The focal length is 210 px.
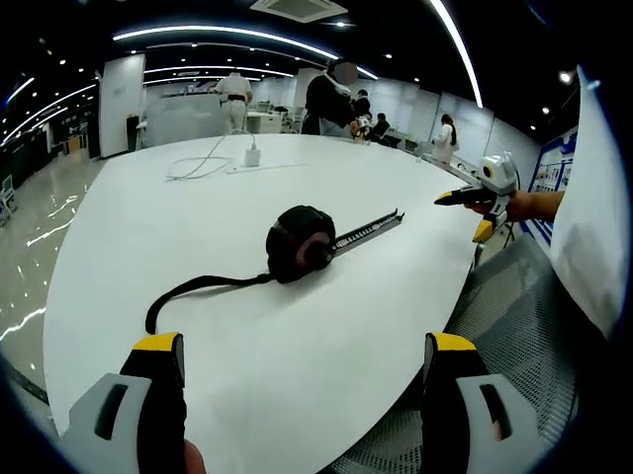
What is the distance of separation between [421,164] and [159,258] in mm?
1647

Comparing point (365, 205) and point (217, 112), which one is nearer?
point (365, 205)

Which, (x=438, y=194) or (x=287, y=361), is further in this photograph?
(x=438, y=194)

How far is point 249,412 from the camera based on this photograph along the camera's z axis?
0.125 m

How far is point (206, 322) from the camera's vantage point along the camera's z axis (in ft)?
0.612

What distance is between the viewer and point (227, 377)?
0.146 m

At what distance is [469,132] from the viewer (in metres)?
3.479

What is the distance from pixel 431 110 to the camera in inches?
158.19

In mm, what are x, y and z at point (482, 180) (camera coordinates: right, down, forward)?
(352, -124, 308)

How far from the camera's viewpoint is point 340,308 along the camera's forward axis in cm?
23.5

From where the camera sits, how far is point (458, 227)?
51.0 cm

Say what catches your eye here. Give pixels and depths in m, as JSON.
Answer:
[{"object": "case", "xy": [299, 244], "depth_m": 0.217}]

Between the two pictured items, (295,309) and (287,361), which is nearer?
(287,361)

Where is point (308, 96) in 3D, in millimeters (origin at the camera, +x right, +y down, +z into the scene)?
(-17, -1128, 1353)

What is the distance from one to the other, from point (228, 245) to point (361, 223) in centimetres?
25.3

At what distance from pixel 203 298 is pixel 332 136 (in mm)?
1556

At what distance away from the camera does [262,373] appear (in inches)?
6.21

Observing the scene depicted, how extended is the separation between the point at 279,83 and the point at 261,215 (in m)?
6.850
